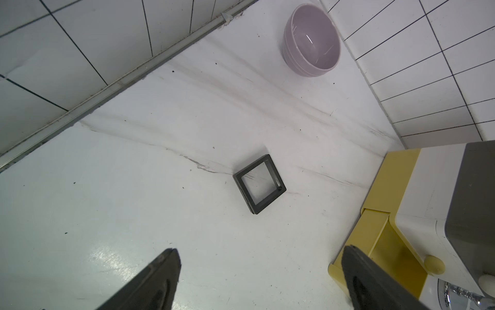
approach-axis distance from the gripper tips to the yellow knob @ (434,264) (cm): 14
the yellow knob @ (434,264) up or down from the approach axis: down
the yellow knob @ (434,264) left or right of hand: right
